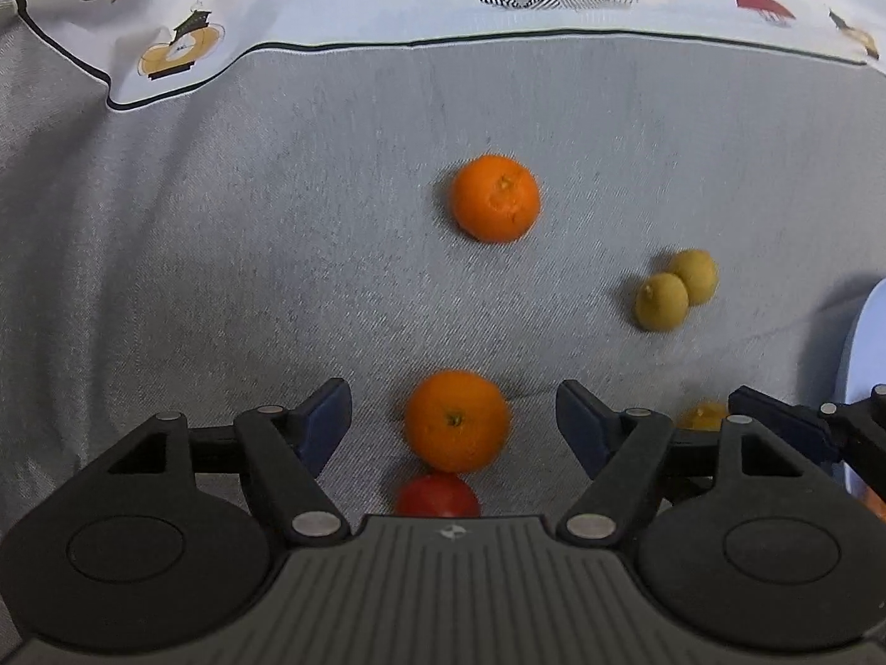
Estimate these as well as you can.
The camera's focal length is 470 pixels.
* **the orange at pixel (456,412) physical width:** 1.5 inches
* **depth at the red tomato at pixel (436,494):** 5.9 inches
